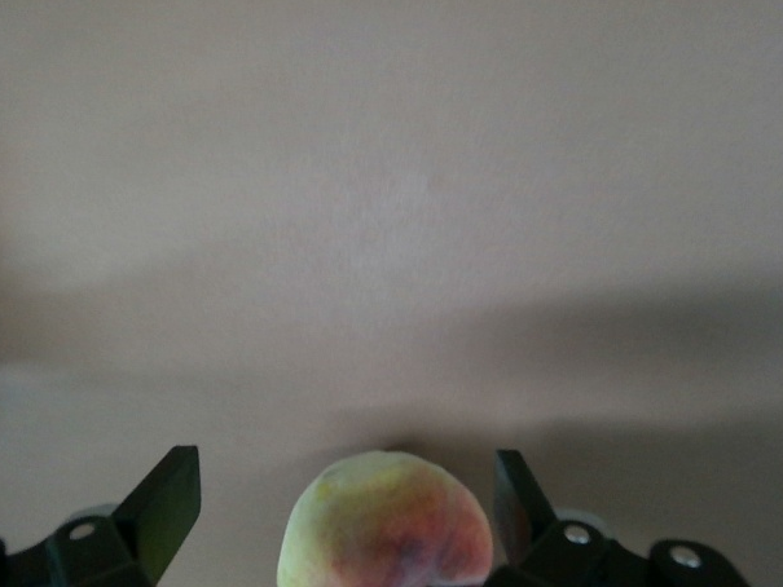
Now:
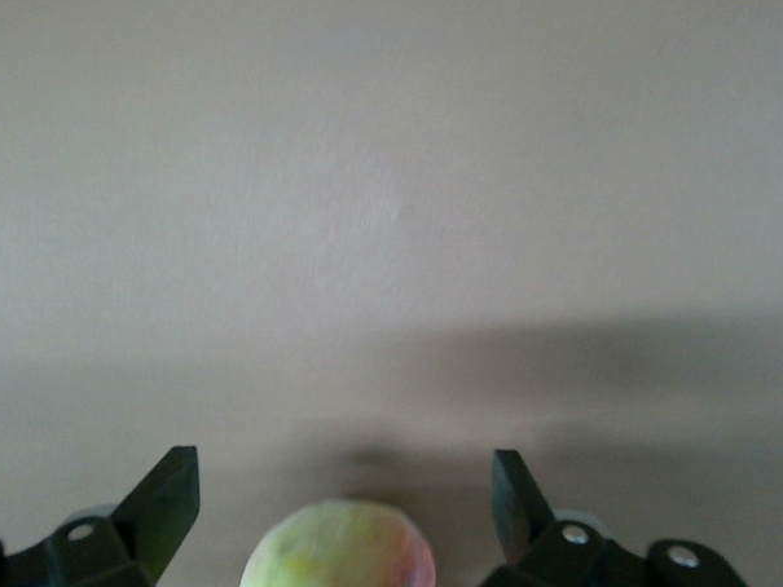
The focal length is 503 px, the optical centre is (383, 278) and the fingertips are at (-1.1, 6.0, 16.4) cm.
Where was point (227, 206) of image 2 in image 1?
[262, 195]
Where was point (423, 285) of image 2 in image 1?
[458, 253]
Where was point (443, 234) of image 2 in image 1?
[473, 201]
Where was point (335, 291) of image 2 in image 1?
[372, 268]
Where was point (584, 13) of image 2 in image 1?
out of view
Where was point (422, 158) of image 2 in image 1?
[446, 125]
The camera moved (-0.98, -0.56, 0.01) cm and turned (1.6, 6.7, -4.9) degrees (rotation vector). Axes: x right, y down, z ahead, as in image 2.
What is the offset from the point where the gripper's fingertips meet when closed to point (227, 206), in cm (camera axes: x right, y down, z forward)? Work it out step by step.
Match in image 1: (262, 195)
Lens distortion: small
Corrected for the turn = (262, 195) rotated by (-1.6, -6.7, 4.9) degrees = (206, 194)
Parallax in x = 206 - 227 = -21 px
Pixels from centre = 206 - 383 = -177 px
Depth = (focal length · move right - pixels from centre · move ahead) / parallax = (503 · (-0.98) - (-177) · 0.01) / (-21) = (-492.94 - (-1.77)) / (-21) = -491.17 / (-21) = 23.4 cm
Right of the camera = (x - centre x) · depth / focal length = (227 - 383) · 23.4 / 503 = -7.3 cm
Down from the camera = (y - centre y) · depth / focal length = (206 - 278) · 23.4 / 503 = -3.3 cm
Offset = (right, down, depth) - fingertips = (-7.3, -3.3, 23.4) - (-1.1, 6.0, 16.4) = (-6.2, -9.3, 7.0) cm
Would closing now pinch that exact spot? no
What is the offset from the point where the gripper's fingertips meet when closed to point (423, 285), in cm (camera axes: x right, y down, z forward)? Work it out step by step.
Match in image 1: (458, 253)
Lens distortion: small
Corrected for the turn = (458, 253) rotated by (-1.6, -6.7, 4.9) degrees = (400, 271)
Parallax in x = 400 - 423 = -23 px
Pixels from centre = 400 - 383 = 17 px
Depth = (focal length · move right - pixels from centre · move ahead) / parallax = (503 · (-0.98) - 17 · 0.01) / (-23) = (-492.94 - 0.17) / (-23) = -493.11 / (-23) = 21.4 cm
Right of the camera = (x - centre x) · depth / focal length = (423 - 383) · 21.4 / 503 = 1.7 cm
Down from the camera = (y - centre y) · depth / focal length = (285 - 278) · 21.4 / 503 = 0.3 cm
Offset = (right, down, depth) - fingertips = (1.7, 0.3, 21.4) - (-1.1, 6.0, 16.4) = (2.8, -5.7, 5.0) cm
Would closing now pinch that exact spot? no
